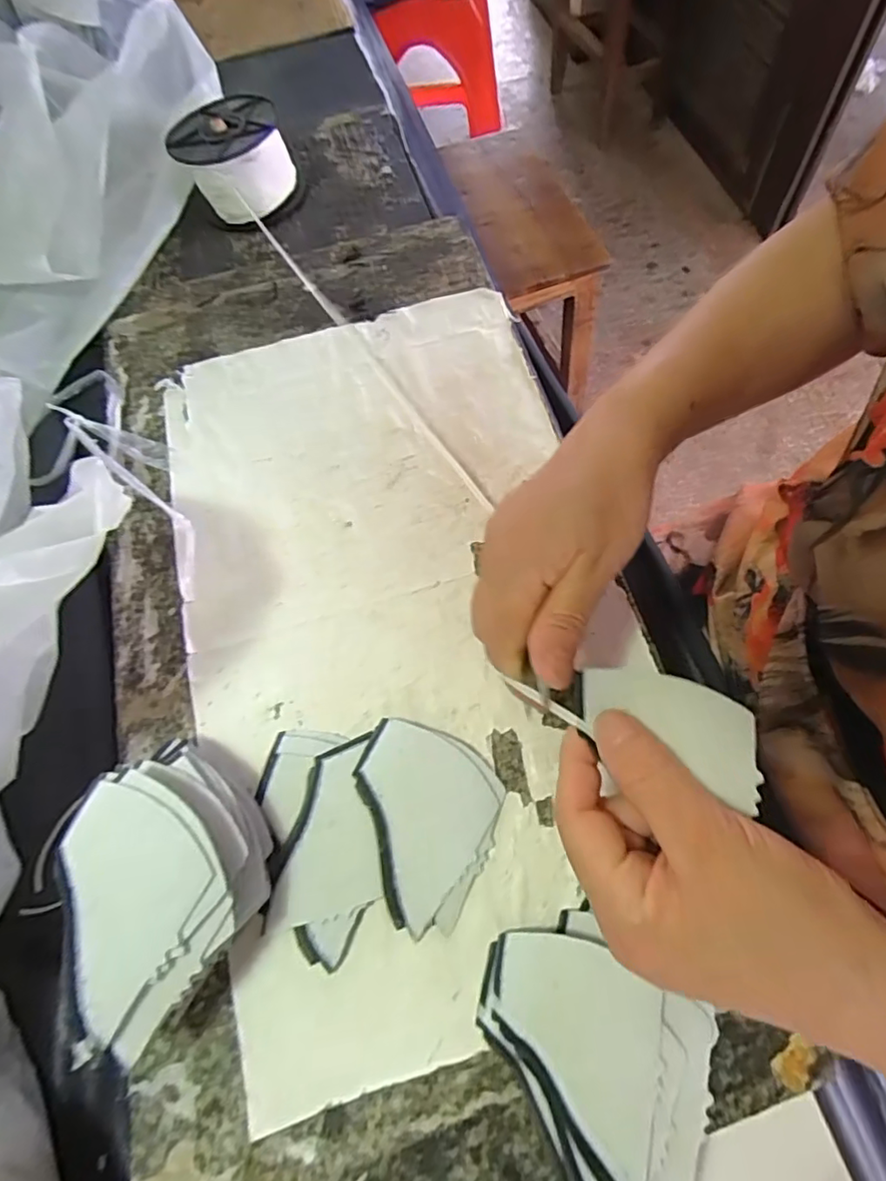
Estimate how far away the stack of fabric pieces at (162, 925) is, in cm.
26.5
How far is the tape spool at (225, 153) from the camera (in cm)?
49.2
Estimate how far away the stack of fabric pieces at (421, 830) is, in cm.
29.1
